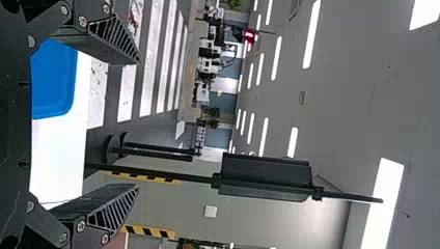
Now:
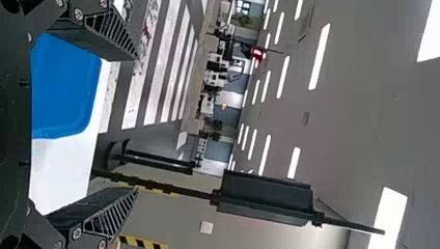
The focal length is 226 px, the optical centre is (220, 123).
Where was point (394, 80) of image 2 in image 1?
[387, 51]
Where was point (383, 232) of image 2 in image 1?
[381, 201]
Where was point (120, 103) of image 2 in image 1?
[113, 96]
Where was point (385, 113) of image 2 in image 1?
[379, 85]
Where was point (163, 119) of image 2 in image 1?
[159, 110]
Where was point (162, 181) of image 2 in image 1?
[163, 169]
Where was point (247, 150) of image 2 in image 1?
[246, 135]
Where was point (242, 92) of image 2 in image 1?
[237, 77]
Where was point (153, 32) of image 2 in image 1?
[139, 20]
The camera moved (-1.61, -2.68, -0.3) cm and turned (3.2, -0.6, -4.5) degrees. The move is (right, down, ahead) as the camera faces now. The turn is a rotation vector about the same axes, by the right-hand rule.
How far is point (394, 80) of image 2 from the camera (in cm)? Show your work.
Match in image 1: (387, 51)
Lens distortion: small
Without the rotation = (387, 51) rotated by (-3.2, 0.6, 4.5) degrees = (393, 77)
Disparity in y = 77 - 80 = -3 px, too small to triangulate
Depth ~ 223.0 cm
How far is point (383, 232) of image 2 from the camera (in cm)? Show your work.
Match in image 1: (381, 201)
Lens distortion: small
Without the rotation = (381, 201) rotated by (-3.2, 0.6, 4.5) degrees = (381, 229)
Disparity in y = 229 - 232 = -3 px, too small to triangulate
Depth ~ 162.8 cm
